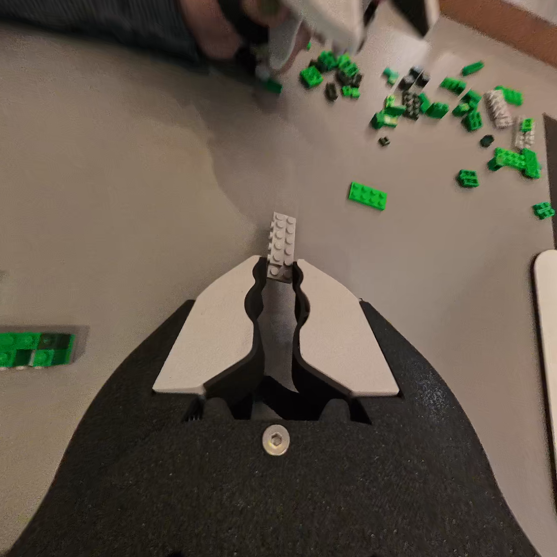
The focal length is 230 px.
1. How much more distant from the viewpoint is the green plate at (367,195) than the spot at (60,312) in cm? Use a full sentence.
Along the optical axis, the green plate at (367,195) is offset behind the spot at (60,312) by 5.9 centimetres.
